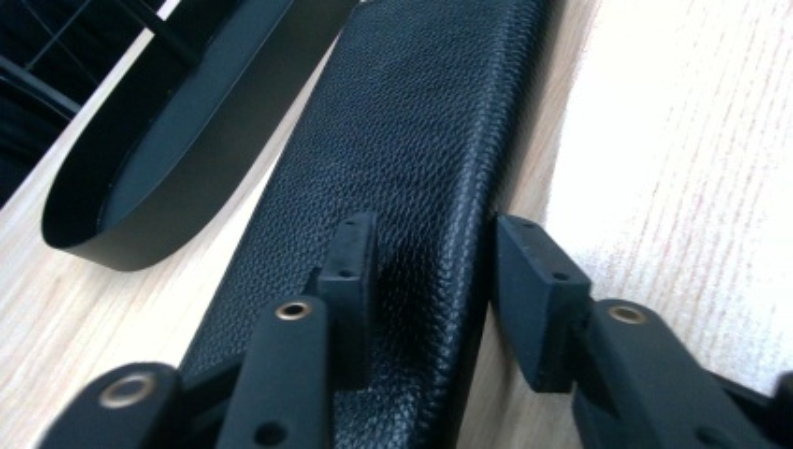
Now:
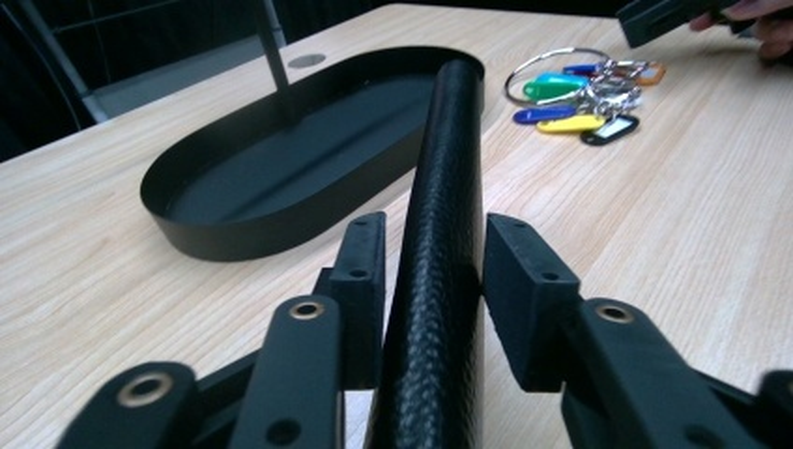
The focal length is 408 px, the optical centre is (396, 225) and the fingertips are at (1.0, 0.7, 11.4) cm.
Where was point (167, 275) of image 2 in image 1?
[105, 301]
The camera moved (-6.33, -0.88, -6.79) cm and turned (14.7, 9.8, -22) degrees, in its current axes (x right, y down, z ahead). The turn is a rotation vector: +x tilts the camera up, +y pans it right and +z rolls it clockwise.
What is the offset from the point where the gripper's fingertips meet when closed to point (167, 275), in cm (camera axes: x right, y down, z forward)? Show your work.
Same point in image 1: (105, 301)
Lens distortion: small
Without the rotation = (105, 301) rotated by (-14.7, -9.8, 22) degrees = (-67, 276)
Shift in x = -67 - 167 = -234 px
Pixels from centre = -67 - 396 = -463 px
Depth = (focal length * move right - pixels from centre * move ahead) / shift = (408 * (-6.33) - (-463) * (-6.79)) / (-234) = (-2582.64 - 3143.77) / (-234) = -5726.41 / (-234) = 24.5 cm
Right of the camera ≈ -14.0 cm
Down from the camera ≈ 3.1 cm
Offset = (right, down, depth) - fingertips = (-14.0, 3.1, 24.5) - (1.0, 0.7, 11.4) = (-15.0, 2.4, 13.1) cm
Between the fingers? no
